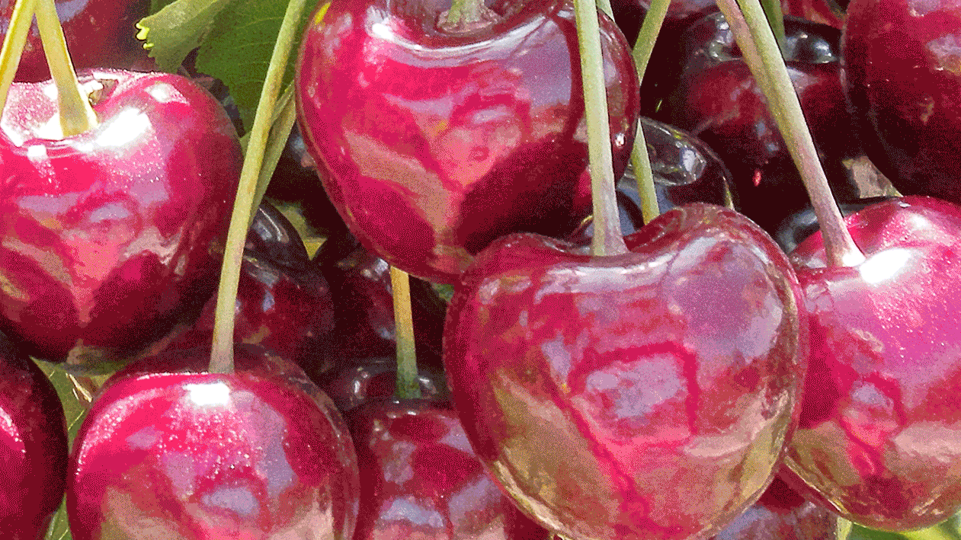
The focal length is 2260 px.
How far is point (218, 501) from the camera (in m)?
0.173
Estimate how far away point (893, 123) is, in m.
0.202
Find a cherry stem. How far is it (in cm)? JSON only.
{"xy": [266, 123], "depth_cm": 18.5}
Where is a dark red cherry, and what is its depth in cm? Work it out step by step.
Position in the image: (630, 377)
Edge pixels: (457, 410), (803, 343)
Apparent size = sqrt((803 - 457)^2 + (410 - 343)^2) = 352 px
Actual size: about 2.6 cm
Distance from the camera = focal length * actual size / apparent size = 2260 * 2.6 / 352 = 16.7 cm
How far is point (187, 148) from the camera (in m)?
0.187
